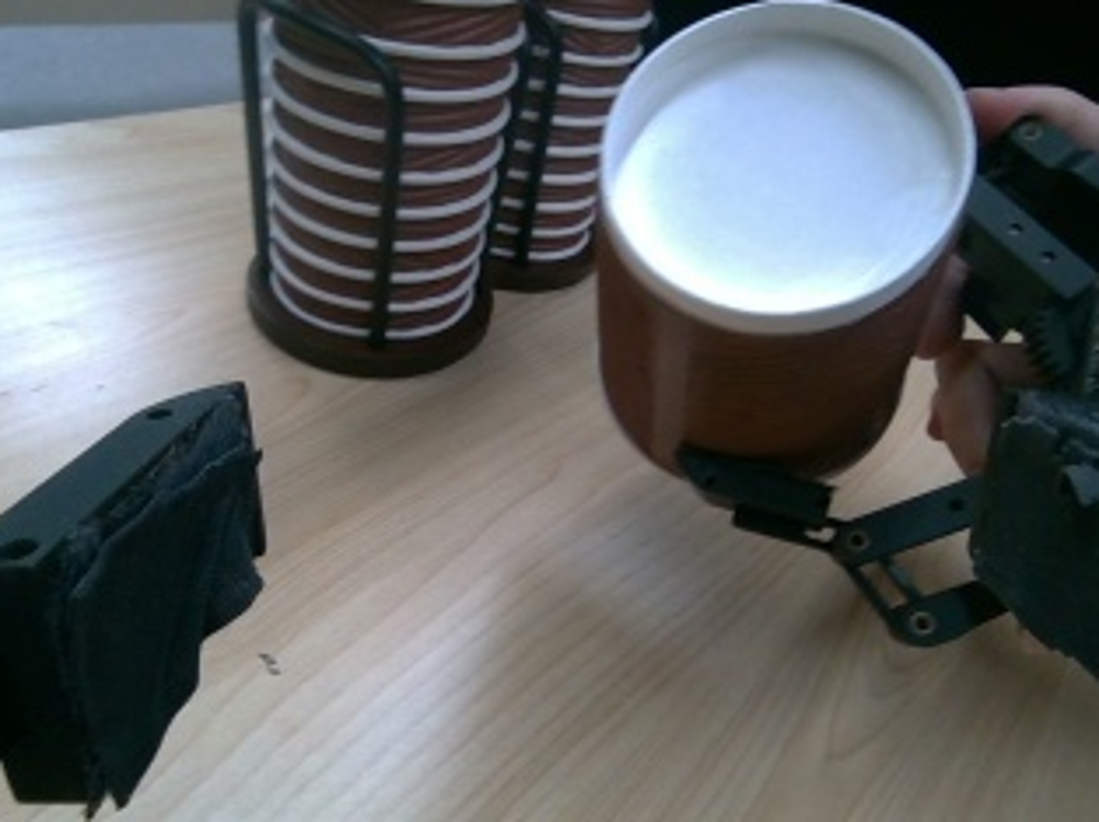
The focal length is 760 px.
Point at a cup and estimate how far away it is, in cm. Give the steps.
Position in the image: (789, 141)
Edges: (605, 230), (951, 244)
Apparent span = √((951 − 605)² + (244 − 230)²) = 346 px
True span ≈ 6.1 cm
Depth = focal length × true span ÷ apparent span = 760 × 6.1 ÷ 346 = 13.4 cm
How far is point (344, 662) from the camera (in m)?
0.21
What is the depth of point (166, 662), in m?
0.07
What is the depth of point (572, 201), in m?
0.37
